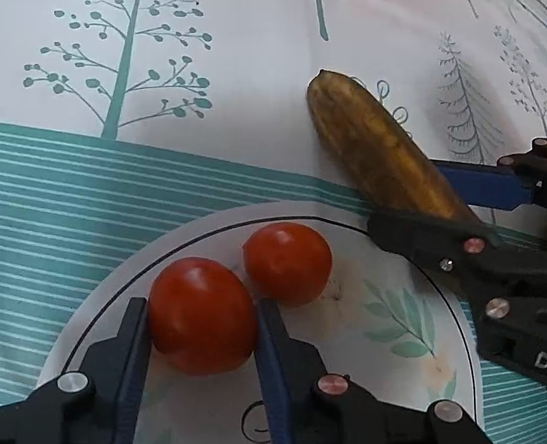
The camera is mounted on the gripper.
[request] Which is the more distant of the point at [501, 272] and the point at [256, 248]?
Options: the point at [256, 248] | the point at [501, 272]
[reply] the point at [256, 248]
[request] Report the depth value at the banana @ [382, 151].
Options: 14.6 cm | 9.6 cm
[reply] 14.6 cm
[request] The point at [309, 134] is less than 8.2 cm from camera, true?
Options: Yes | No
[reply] No
